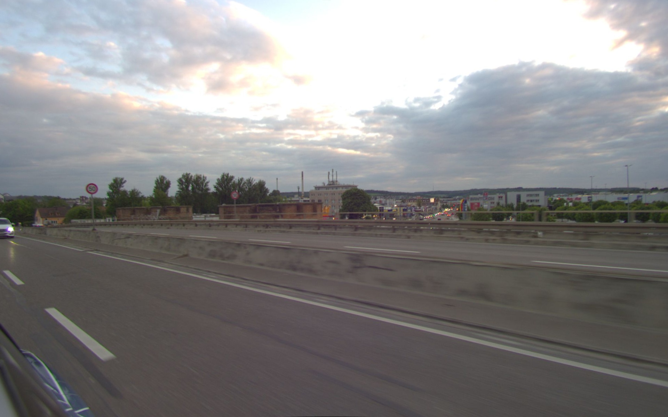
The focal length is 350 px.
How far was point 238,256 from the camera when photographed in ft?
30.0

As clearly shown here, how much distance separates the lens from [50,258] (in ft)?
42.4

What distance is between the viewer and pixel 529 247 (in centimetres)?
1167

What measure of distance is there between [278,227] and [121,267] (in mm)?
12928

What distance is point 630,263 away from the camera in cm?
790

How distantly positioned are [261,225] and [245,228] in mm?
2051

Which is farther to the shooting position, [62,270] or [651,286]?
[62,270]

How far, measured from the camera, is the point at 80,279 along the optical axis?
8180 millimetres

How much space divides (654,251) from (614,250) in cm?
87

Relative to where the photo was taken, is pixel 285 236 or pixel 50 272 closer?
pixel 50 272

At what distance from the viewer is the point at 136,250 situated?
13.8 meters

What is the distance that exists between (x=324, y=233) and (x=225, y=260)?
9866mm

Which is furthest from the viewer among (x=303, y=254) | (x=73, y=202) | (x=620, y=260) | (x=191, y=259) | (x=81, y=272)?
(x=73, y=202)

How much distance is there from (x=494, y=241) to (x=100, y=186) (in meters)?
20.2

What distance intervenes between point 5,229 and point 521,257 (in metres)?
35.7

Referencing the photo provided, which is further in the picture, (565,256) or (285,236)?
(285,236)

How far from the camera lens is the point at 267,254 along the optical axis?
27.4 ft

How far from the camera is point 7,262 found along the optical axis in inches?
474

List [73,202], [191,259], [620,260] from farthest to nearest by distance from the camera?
[73,202] > [191,259] > [620,260]

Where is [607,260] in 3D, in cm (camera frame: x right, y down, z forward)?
(683, 127, 852)

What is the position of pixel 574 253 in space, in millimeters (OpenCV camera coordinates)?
(7019, 1278, 9925)

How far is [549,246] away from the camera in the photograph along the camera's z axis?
38.8 feet

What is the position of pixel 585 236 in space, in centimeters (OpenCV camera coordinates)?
(875, 97, 1186)
